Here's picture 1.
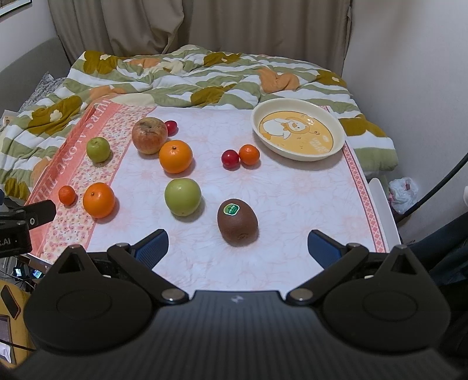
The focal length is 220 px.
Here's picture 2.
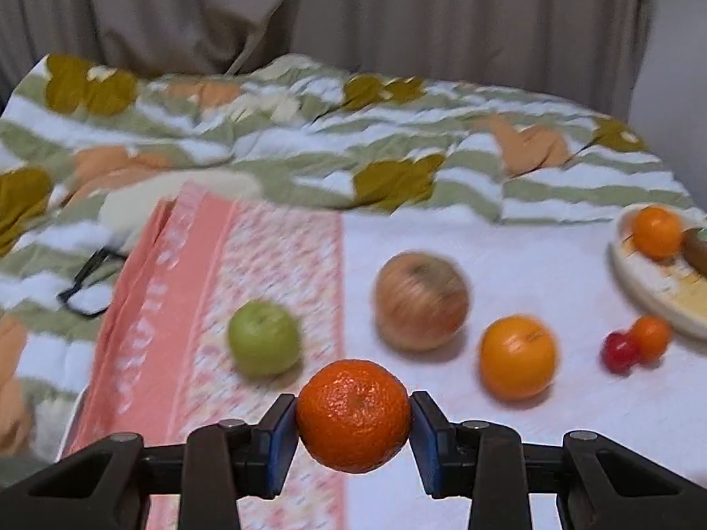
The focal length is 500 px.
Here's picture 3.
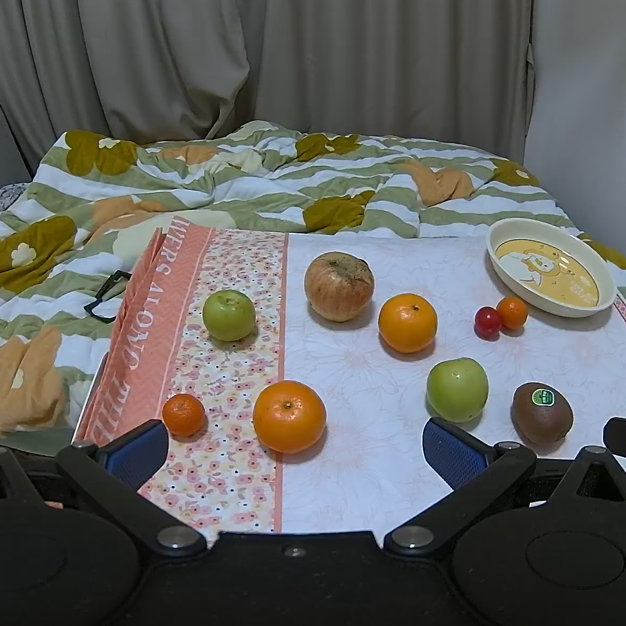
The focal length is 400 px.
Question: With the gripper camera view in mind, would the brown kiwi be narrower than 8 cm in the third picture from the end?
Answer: Yep

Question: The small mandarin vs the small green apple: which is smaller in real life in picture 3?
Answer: small mandarin

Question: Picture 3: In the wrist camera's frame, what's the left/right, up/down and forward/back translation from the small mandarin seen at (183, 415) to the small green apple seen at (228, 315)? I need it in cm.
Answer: right: 2.8, up: 8.4 and forward: 6.3

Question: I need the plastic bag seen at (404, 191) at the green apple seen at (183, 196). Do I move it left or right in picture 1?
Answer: left

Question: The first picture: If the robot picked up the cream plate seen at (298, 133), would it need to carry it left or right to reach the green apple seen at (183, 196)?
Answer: left

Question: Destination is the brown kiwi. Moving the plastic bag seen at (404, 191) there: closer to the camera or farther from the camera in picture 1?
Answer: closer

